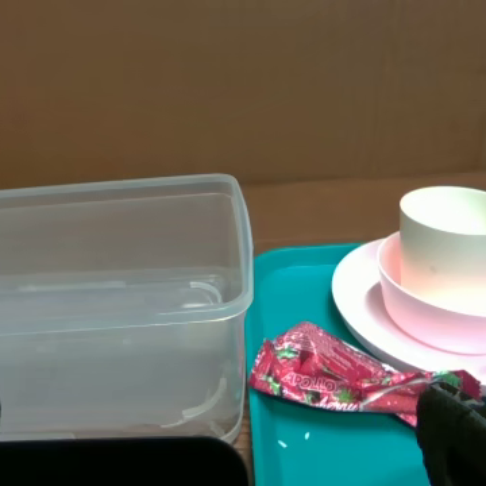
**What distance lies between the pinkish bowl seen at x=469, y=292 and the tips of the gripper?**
about 27.3 centimeters

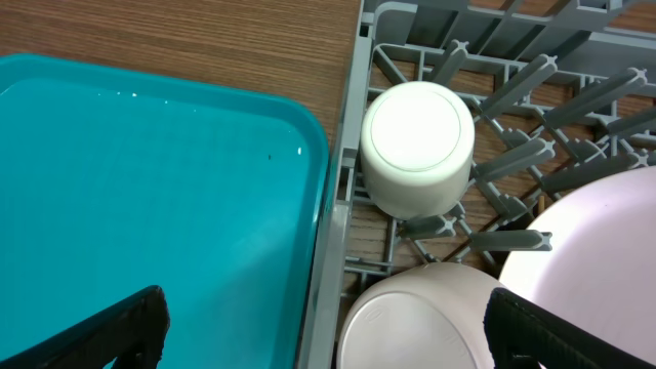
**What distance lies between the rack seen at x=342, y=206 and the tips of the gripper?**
about 7.5 centimeters

